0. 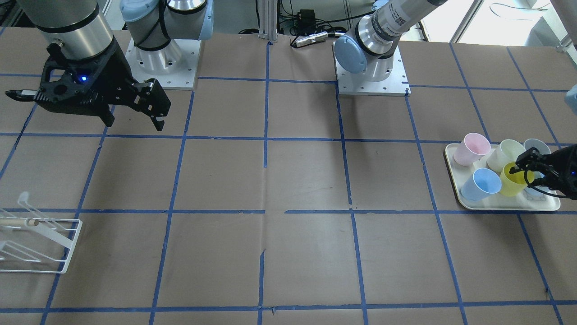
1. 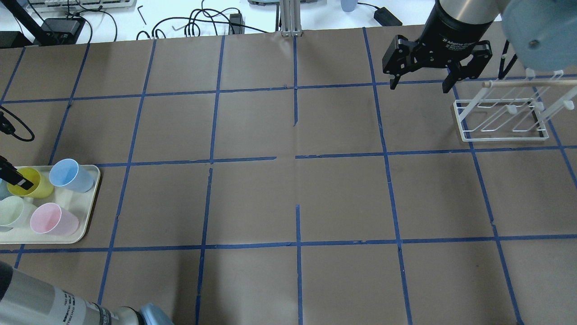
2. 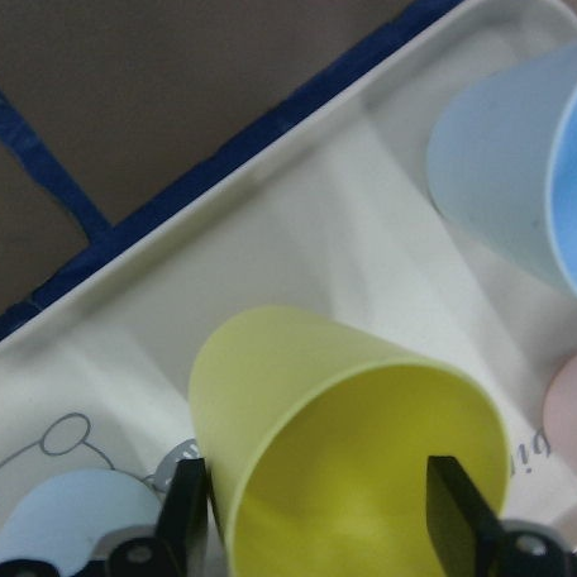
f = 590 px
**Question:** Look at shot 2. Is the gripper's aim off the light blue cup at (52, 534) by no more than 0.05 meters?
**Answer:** No

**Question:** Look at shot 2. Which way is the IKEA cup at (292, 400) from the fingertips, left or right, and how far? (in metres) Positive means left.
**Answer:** 0.007

